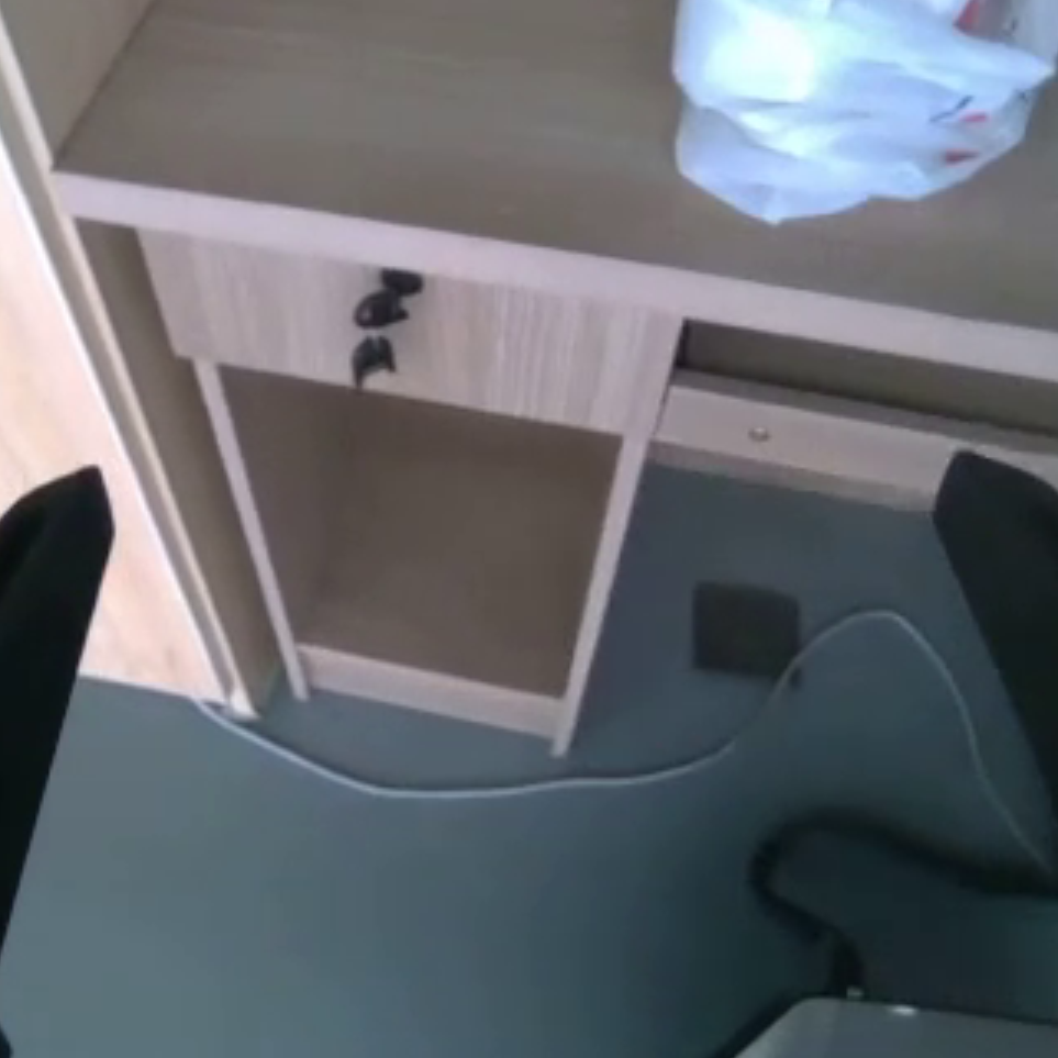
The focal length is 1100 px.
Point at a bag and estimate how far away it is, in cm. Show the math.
Location: (861, 100)
Edge pixels: (677, 77), (1046, 77)
Size in pixels = 1046 - 677 = 369 px
Real size ≈ 15.7 cm
Distance = focal length · real size / size in pixels = 1100 · 15.7 / 369 = 46.8 cm
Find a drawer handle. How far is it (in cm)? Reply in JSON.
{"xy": [377, 311], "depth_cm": 56.0}
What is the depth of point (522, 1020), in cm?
100.9
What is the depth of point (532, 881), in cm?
107.4
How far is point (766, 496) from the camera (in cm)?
129.2
